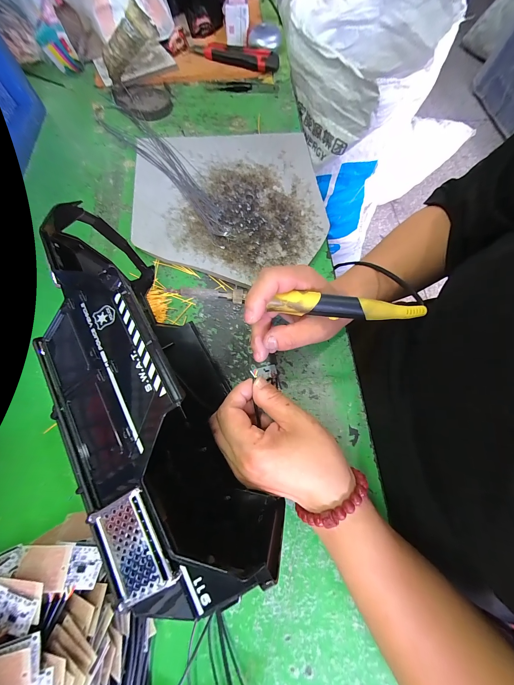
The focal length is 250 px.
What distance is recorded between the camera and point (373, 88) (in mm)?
405

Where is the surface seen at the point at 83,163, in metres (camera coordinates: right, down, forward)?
(-0.263, -0.270, 0.373)

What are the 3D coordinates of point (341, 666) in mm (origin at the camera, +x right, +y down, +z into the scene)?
(65, 249, 201)

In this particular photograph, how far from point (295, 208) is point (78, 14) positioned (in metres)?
0.559

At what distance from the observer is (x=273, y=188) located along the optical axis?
1.160 feet

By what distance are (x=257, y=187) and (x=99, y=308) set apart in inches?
11.47

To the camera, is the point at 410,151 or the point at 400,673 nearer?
the point at 400,673

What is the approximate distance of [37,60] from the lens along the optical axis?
0.454 meters

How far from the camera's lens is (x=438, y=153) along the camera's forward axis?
101.4cm

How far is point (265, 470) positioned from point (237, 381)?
109mm

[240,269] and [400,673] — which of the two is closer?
[400,673]

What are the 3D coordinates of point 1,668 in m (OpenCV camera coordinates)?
(-0.148, 0.188, 0.146)

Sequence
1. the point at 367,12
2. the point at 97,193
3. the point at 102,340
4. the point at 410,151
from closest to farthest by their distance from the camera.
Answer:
the point at 102,340
the point at 97,193
the point at 367,12
the point at 410,151

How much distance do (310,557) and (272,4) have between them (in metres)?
0.952

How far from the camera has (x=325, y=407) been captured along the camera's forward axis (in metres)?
0.267

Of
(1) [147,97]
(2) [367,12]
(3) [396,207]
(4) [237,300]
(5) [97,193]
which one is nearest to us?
(4) [237,300]

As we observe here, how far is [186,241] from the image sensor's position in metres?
0.319

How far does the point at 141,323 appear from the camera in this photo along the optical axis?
0.160 metres

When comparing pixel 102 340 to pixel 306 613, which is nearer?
pixel 102 340

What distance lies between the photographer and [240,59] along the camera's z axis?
452 mm

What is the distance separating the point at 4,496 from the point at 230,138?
52.1 cm

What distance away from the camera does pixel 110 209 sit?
1.135ft

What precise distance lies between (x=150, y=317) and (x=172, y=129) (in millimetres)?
347
